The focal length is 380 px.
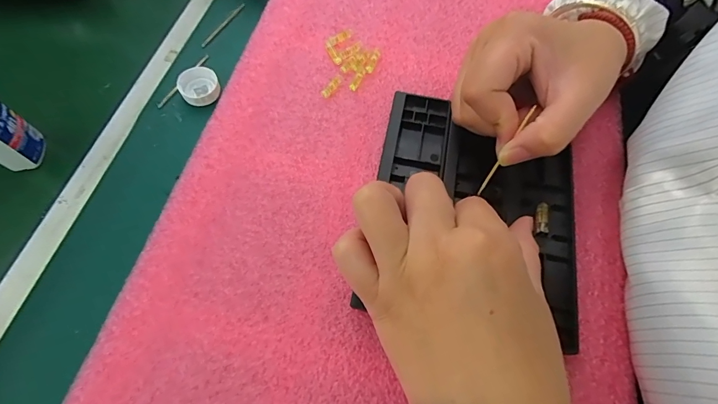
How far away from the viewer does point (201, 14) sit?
0.349 meters

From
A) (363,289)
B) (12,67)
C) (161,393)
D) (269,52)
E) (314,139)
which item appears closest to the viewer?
(363,289)

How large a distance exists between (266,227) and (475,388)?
15.3 centimetres

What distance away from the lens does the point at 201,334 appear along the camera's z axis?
0.211 m

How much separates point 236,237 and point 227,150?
6.6cm

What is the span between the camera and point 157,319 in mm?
215

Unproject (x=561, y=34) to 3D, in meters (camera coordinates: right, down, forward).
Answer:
(0.116, -0.096, 0.214)

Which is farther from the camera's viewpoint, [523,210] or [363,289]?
[523,210]

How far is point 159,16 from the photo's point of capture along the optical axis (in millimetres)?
416

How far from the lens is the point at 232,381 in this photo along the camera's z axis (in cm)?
20.3

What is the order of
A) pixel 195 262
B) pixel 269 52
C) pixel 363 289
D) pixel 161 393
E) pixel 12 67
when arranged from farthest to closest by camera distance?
pixel 12 67 > pixel 269 52 > pixel 195 262 > pixel 161 393 > pixel 363 289

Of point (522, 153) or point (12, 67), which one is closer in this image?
point (522, 153)

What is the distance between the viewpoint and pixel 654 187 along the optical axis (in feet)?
0.680

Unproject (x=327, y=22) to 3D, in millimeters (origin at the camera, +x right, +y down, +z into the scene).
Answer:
(-26, -151, 316)

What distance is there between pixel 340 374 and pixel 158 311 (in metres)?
0.111

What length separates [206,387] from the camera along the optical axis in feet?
0.660

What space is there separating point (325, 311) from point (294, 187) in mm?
85

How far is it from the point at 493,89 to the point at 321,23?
0.174 m

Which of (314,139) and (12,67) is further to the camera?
(12,67)

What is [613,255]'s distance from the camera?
0.236m

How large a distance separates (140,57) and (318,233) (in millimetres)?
366

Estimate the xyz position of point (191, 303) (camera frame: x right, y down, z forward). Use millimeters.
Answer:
(-98, 59, 220)

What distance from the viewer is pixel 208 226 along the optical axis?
237 millimetres
